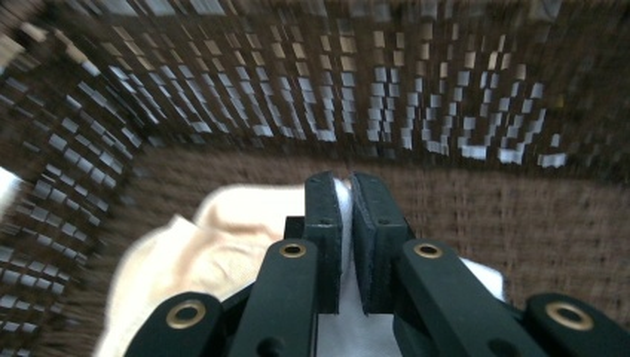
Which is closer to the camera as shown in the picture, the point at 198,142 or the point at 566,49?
the point at 566,49

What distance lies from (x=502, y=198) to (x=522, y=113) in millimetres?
55

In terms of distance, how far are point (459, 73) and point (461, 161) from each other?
7.5 cm

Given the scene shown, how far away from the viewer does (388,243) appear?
0.255ft

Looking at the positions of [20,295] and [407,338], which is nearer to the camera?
[407,338]

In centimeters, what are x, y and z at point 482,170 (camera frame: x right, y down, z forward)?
(11.5, -0.5, 22.0)

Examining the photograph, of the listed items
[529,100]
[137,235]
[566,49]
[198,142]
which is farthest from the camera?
[198,142]

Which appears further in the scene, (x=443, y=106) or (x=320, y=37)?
(x=443, y=106)

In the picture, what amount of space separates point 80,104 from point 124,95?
0.120 feet

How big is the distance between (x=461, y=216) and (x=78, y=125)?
24.1 cm

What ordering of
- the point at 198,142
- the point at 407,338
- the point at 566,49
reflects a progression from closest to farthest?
the point at 407,338, the point at 566,49, the point at 198,142

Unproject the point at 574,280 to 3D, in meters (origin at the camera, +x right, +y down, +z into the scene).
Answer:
(0.144, 0.056, 0.177)

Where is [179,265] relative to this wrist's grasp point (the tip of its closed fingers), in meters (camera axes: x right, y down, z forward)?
(-0.079, 0.038, 0.054)

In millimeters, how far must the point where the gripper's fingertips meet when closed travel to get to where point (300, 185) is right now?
115

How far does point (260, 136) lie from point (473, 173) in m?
0.15

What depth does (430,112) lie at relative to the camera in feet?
0.65

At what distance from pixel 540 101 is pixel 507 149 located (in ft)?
0.14

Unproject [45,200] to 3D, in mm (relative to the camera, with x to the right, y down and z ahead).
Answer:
(-145, 12, 173)

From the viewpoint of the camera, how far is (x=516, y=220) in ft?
0.65

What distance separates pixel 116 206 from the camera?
22.6cm

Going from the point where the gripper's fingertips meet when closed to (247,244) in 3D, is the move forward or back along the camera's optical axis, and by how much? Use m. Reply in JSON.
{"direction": "forward", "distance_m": 0.062}

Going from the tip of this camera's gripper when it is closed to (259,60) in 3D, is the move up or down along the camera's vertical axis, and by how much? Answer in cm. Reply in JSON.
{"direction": "up", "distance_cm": 7.5}

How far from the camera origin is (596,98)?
171mm

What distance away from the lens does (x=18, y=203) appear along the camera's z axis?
0.524 feet

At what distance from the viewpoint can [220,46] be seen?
182 mm

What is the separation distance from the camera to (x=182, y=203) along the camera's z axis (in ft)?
0.74

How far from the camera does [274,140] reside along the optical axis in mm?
248
